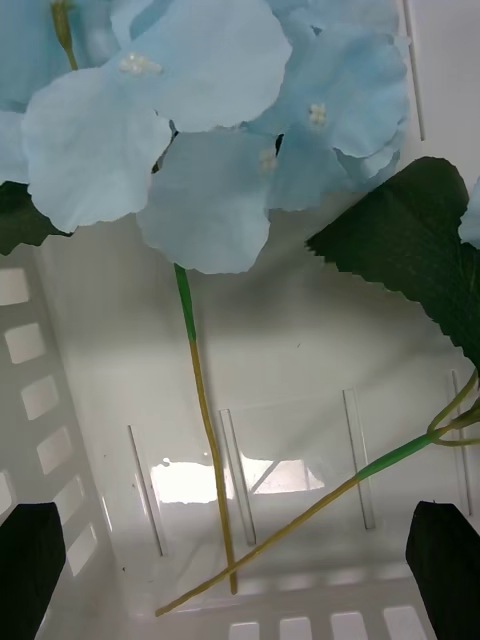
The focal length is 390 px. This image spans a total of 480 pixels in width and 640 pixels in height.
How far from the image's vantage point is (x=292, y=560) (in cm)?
20.7

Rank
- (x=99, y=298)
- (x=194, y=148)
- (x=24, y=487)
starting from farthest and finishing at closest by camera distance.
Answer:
(x=99, y=298), (x=24, y=487), (x=194, y=148)

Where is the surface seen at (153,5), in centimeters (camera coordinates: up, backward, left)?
(6.6, -8.1, 1.8)

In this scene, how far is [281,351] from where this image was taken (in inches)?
7.52

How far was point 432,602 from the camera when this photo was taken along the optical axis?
0.089 m

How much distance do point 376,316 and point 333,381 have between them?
1.47 inches

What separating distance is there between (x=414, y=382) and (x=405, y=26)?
15.8 centimetres

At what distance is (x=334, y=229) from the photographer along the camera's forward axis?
0.168m

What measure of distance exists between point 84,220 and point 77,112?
2.3 centimetres

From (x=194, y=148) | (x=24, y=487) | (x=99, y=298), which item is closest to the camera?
(x=194, y=148)

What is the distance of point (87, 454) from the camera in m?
0.207

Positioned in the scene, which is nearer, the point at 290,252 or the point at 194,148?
the point at 194,148

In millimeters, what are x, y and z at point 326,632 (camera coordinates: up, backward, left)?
(-150, -186, -42)

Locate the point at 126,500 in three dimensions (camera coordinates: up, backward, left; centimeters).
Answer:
(-9.7, -21.0, 6.0)

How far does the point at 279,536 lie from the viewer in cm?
20.4

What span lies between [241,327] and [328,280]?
0.047 meters

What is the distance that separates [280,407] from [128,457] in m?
0.085

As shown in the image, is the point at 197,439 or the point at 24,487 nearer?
the point at 24,487

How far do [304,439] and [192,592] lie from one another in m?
0.109

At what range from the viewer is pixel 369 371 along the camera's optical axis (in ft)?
0.622

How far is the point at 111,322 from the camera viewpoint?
195mm

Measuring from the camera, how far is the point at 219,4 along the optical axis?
80 millimetres
